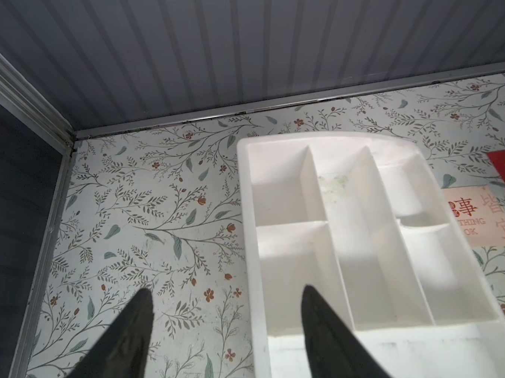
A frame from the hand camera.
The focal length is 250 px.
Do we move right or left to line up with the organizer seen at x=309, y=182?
right

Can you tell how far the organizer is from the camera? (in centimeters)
22.5

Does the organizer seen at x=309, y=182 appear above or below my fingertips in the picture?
above

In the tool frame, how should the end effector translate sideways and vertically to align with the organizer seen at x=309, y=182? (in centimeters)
right 7.7; down 3.4

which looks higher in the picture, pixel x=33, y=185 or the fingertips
pixel x=33, y=185

